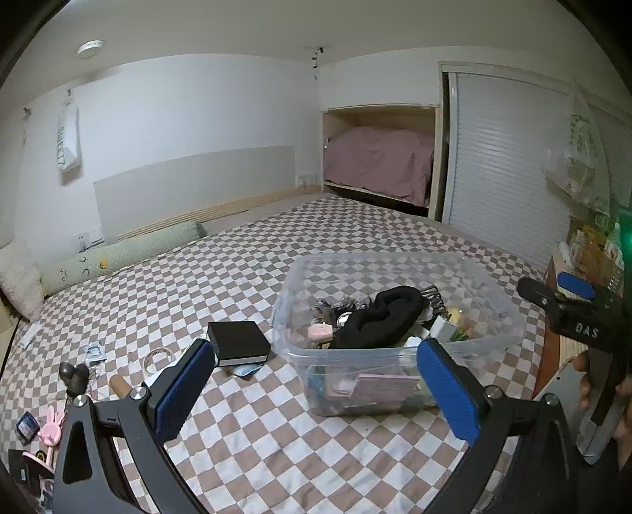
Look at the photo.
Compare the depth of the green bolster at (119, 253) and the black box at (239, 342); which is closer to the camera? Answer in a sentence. Between the green bolster at (119, 253) and the black box at (239, 342), the lens is nearest to the black box.
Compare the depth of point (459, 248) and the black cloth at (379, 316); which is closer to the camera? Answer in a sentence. Between point (459, 248) and the black cloth at (379, 316), the lens is nearest to the black cloth at (379, 316).
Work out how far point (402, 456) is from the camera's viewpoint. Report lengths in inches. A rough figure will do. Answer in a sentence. The estimated depth of point (402, 456) from the camera is 11in.
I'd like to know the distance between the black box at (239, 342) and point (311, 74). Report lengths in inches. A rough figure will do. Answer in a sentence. The segment joining the black box at (239, 342) and point (311, 74) has a length of 63in.
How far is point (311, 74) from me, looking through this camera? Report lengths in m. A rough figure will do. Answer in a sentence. Point (311, 74) has a depth from the camera of 1.19m.
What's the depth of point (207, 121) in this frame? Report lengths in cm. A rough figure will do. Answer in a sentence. The camera is separated from point (207, 121) by 97cm.
